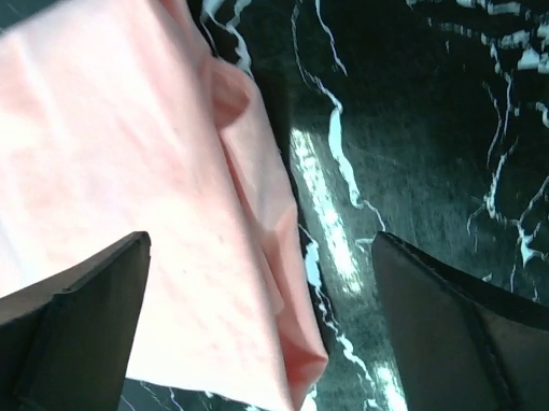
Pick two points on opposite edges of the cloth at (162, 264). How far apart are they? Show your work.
Physical size ≈ 23.0 cm
Endpoints: (23, 22), (240, 400)
Size in the image = √((240 − 23)² + (400 − 22)²) = 436 px
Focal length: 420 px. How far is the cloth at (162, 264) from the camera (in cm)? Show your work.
Distance from the camera = focal length × physical size ÷ size in the image = 420 × 23.0 ÷ 436 = 22.2 cm
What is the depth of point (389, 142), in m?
0.185
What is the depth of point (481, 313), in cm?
7.8
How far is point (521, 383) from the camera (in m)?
0.065
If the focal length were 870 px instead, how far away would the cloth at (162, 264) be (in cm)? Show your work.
Distance from the camera = focal length × physical size ÷ size in the image = 870 × 23.0 ÷ 436 = 45.9 cm
